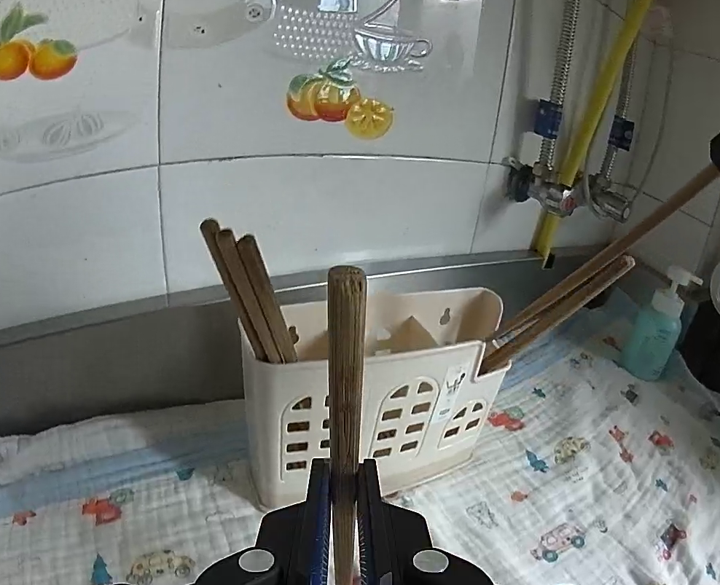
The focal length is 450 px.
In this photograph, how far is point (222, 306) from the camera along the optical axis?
0.353 m

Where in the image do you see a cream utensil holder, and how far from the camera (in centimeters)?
(377, 391), 26.7 centimeters

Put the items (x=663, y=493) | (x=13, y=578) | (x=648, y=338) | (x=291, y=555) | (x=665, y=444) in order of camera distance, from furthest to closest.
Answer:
(x=648, y=338) > (x=665, y=444) > (x=663, y=493) > (x=13, y=578) > (x=291, y=555)

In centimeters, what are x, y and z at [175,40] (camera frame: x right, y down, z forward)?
(-12.8, -18.6, 26.7)

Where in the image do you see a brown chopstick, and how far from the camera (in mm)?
(345, 369), 105 mm

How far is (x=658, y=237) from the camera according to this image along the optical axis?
586mm

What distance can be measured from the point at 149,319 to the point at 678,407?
622 millimetres

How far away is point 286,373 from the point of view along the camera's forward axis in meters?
0.240

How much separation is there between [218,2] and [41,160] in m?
0.169

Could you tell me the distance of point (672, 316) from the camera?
0.495 metres

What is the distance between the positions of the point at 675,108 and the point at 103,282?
759 millimetres

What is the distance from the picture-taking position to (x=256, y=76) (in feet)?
1.019

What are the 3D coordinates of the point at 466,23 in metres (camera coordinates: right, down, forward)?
(0.103, -0.264, 0.371)

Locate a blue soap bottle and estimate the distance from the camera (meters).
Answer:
[658,333], 0.501 meters

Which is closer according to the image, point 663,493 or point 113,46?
point 113,46

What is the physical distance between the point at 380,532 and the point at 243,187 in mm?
312

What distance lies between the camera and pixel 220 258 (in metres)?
0.173

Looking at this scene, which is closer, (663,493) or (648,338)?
(663,493)

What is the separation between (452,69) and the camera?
39.0cm

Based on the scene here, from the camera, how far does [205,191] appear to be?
1.092ft

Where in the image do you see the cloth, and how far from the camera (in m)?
[596, 493], 0.342 m
